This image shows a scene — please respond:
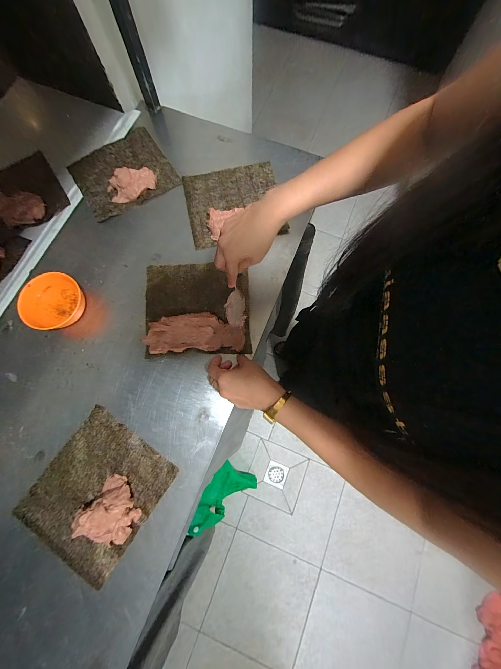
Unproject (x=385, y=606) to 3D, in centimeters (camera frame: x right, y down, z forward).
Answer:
(57.6, 116.2, 104.5)

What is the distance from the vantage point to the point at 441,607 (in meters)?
1.040

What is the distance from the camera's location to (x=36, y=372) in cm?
44.8

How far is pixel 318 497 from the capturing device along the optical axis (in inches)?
43.79

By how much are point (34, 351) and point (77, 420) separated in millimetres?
160

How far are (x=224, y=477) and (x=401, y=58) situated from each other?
2942mm

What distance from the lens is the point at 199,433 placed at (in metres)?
0.421

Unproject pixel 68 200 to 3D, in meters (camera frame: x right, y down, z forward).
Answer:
(-0.401, -0.294, 0.536)

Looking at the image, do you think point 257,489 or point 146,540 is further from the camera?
point 257,489

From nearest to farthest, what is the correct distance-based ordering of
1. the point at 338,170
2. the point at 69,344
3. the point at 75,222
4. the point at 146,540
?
the point at 338,170
the point at 146,540
the point at 69,344
the point at 75,222

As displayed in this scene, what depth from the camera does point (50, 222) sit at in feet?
1.717

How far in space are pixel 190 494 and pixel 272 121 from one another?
2272mm

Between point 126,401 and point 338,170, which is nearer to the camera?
point 338,170

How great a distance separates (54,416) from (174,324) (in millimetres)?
261

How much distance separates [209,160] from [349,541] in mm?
1510

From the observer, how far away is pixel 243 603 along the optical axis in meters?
1.016

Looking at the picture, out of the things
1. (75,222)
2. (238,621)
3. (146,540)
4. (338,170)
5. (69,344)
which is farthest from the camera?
(238,621)

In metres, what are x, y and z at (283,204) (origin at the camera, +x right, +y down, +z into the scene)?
(0.042, -0.167, 0.314)

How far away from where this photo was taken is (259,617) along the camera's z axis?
39.65 inches

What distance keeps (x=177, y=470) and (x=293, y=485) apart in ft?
3.055

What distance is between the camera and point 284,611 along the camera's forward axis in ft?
3.329

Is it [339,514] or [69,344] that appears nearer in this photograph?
[69,344]

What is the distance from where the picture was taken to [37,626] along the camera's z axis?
13.70 inches
